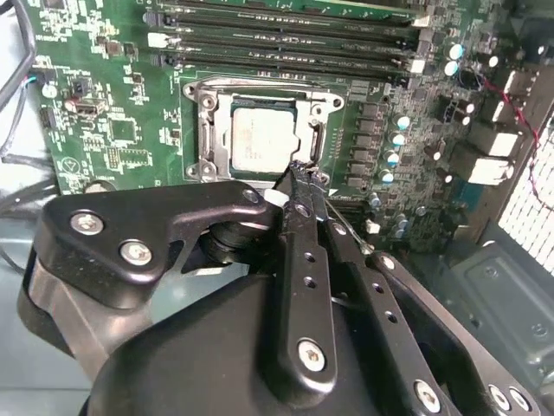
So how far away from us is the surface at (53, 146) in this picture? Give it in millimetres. About 231 millimetres.
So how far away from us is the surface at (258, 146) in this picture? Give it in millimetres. About 228 millimetres.
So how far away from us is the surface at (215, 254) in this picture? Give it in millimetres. About 107 millimetres.
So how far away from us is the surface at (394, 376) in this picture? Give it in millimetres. About 66 millimetres.
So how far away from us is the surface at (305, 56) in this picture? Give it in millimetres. About 207 millimetres.
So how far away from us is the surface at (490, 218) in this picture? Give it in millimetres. About 238 millimetres.
